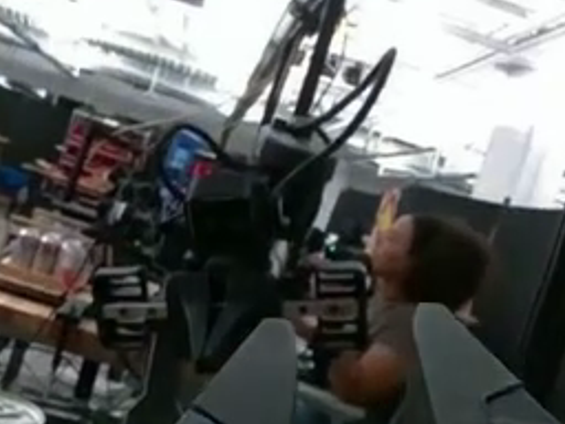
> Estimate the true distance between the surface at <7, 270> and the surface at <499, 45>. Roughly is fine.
4.20 meters
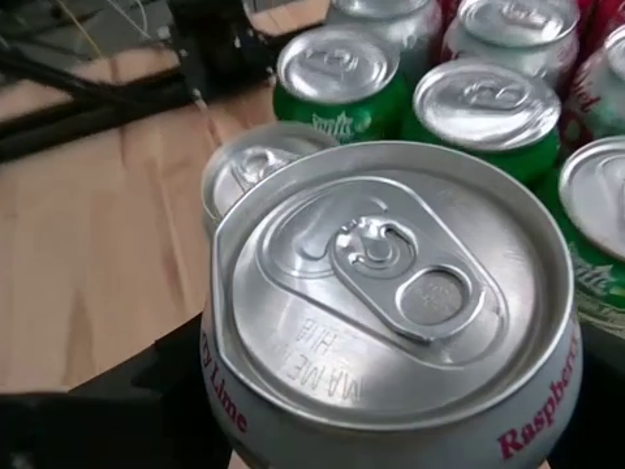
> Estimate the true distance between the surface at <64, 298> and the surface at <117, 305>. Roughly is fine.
0.06 meters
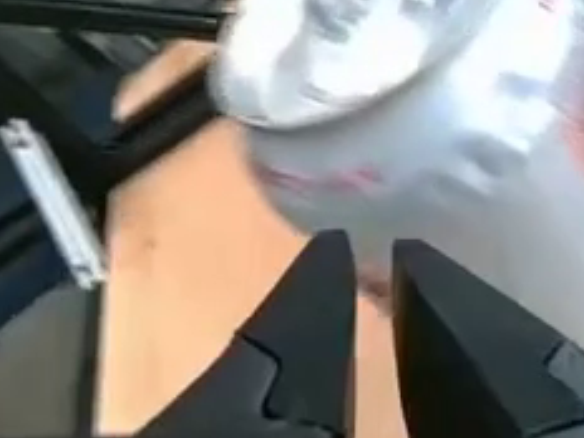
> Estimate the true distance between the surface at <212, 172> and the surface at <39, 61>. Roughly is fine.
0.19 meters
